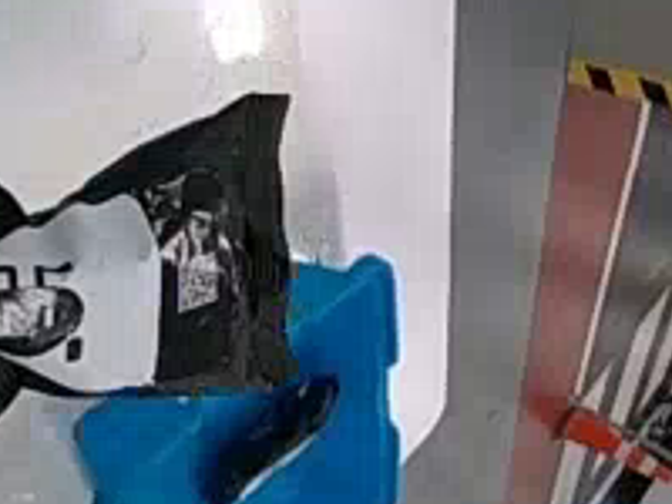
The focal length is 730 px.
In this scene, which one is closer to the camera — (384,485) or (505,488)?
(384,485)

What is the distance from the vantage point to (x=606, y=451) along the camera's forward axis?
15.729 ft

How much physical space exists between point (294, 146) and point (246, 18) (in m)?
0.094

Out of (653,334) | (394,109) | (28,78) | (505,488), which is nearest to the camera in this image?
(28,78)

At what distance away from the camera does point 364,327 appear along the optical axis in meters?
0.504

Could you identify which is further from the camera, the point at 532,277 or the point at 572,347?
the point at 572,347

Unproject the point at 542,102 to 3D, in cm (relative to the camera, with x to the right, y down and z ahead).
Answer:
(69.9, -50.9, 262.3)

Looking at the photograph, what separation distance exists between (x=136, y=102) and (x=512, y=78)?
2174 millimetres

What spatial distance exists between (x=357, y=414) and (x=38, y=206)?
32.4 centimetres

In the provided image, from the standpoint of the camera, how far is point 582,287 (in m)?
3.919

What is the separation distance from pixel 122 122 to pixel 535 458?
189.51 inches

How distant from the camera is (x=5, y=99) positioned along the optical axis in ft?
0.996

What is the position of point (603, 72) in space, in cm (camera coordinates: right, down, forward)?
(88.4, -59.7, 258.2)

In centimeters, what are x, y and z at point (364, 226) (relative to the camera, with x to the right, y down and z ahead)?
(2.0, -1.9, 56.8)

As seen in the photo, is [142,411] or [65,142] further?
[142,411]

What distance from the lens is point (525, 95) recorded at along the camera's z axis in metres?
2.509

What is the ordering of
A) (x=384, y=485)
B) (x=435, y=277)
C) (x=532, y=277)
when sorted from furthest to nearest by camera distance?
(x=532, y=277) > (x=435, y=277) > (x=384, y=485)

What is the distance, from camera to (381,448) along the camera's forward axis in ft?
1.947

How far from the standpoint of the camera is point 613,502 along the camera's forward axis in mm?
7131

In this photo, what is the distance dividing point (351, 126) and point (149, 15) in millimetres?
188

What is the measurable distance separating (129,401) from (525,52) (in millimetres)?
2216

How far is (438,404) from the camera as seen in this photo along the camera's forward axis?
0.845 meters

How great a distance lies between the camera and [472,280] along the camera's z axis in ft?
9.216
